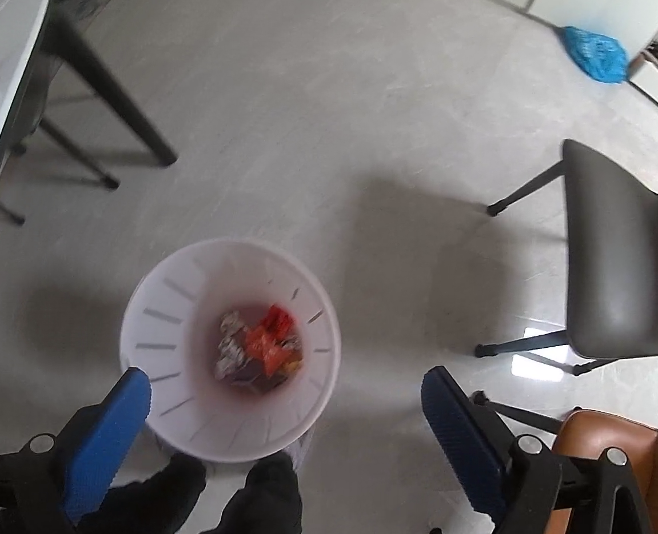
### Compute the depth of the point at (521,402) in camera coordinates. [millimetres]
~890 mm

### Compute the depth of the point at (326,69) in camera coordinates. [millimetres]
~1089 mm

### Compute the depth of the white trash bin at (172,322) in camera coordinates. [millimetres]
~454 mm

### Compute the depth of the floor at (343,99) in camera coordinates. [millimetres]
~1061 mm

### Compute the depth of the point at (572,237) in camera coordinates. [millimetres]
~544 mm

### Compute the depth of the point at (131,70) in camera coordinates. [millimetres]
~1052 mm

